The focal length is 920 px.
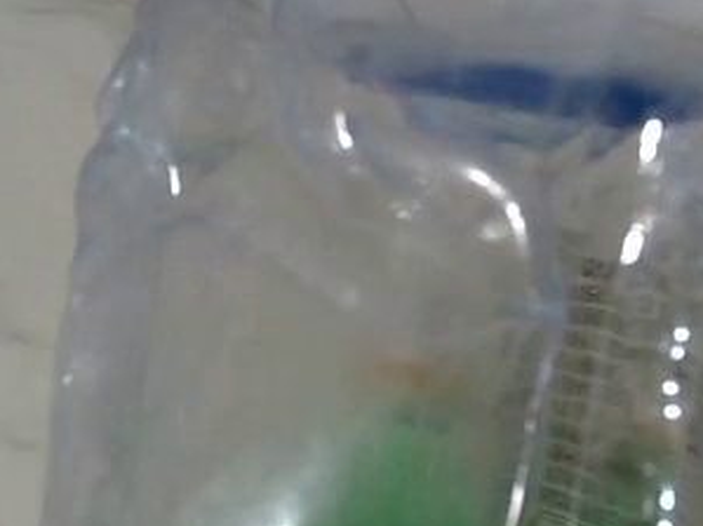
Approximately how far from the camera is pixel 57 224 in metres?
0.301

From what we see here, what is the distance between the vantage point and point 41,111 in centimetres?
30.7

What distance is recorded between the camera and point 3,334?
28.5 centimetres

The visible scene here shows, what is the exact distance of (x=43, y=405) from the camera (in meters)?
0.287

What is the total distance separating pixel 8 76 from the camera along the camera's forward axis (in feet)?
0.998

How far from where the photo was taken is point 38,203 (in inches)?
11.80
